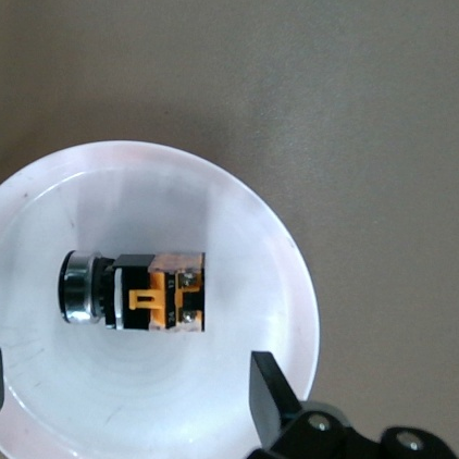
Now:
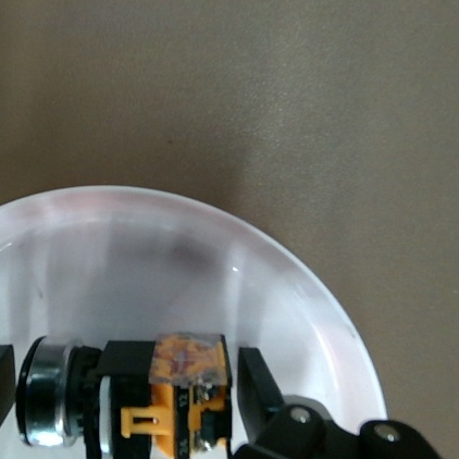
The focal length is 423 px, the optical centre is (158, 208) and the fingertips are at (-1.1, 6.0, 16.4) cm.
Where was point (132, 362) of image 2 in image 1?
[137, 262]
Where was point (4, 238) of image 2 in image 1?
[47, 182]
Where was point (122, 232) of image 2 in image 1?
[131, 177]
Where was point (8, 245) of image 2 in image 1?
[49, 188]
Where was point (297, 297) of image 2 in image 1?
[257, 223]
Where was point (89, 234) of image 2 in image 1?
[108, 179]
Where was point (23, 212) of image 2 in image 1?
[60, 162]
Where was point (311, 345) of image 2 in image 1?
[266, 259]
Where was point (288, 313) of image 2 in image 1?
[251, 236]
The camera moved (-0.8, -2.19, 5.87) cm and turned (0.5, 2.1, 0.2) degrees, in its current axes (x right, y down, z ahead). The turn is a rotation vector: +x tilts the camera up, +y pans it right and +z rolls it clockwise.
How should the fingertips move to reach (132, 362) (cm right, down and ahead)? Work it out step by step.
In image 1: (137, 262)
Lens distortion: small
Without the rotation = (137, 262) rotated by (-0.5, -2.1, -0.2) degrees = (122, 266)
Disparity in y = 266 - 362 = -96 px
Pixels from centre = 266 - 208 = 58 px
Depth = (focal length * move down - pixels from centre * move ahead) / disparity = (423 * (-2.19) - 58 * 5.87) / (-96) = (-926.37 - 340.46) / (-96) = -1266.83 / (-96) = 13.2 cm
Right of the camera = (x - centre x) * depth / focal length = (132 - 158) * 13.2 / 423 = -0.8 cm
Down from the camera = (y - centre y) * depth / focal length = (362 - 208) * 13.2 / 423 = 4.8 cm
Offset = (right, down, depth) - fingertips = (-0.8, 4.8, 13.2) - (-1.1, 6.0, 16.4) = (0.3, -1.2, -3.2) cm
Between the fingers? maybe
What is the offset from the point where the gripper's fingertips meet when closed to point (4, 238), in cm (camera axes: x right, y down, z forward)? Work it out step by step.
In image 1: (47, 182)
Lens distortion: small
Without the rotation = (47, 182) rotated by (-0.5, -2.1, -0.2) degrees = (30, 186)
Disparity in y = 186 - 238 = -52 px
Pixels from centre = 186 - 208 = -22 px
Depth = (focal length * move down - pixels from centre * move ahead) / disparity = (423 * (-2.19) - (-22) * 5.87) / (-52) = (-926.37 - (-129.14)) / (-52) = -797.23 / (-52) = 15.3 cm
Right of the camera = (x - centre x) * depth / focal length = (4 - 158) * 15.3 / 423 = -5.6 cm
Down from the camera = (y - centre y) * depth / focal length = (238 - 208) * 15.3 / 423 = 1.1 cm
Offset = (right, down, depth) - fingertips = (-5.6, 1.1, 15.3) - (-1.1, 6.0, 16.4) = (-4.5, -4.9, -1.1) cm
Between the fingers? no
